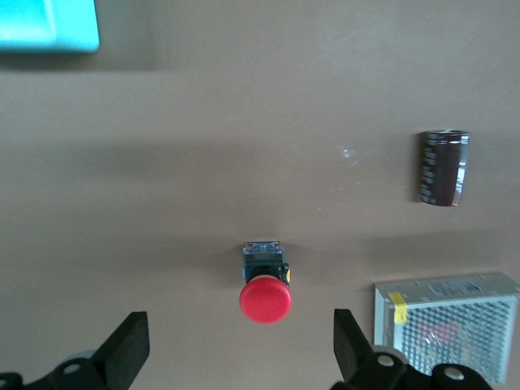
Distance from the claw tips to the red button is estimated at 7 cm.
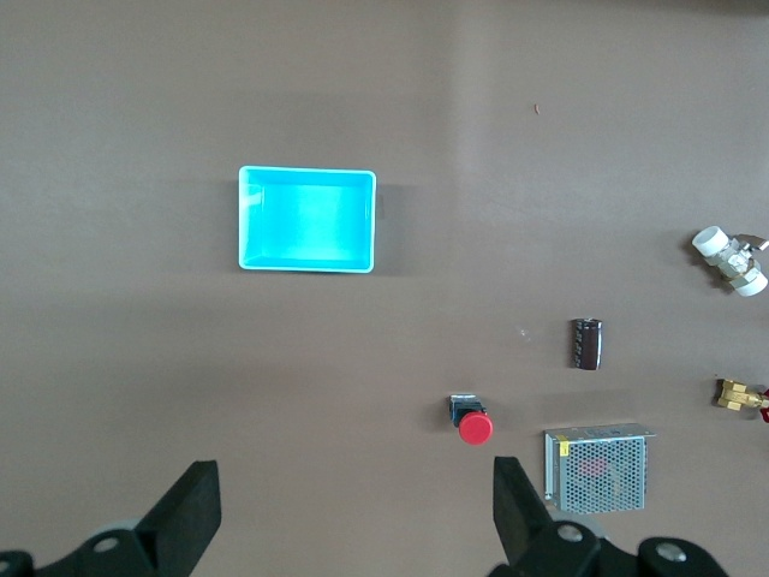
Distance from the claw tips to the red button is estimated at 39 cm.
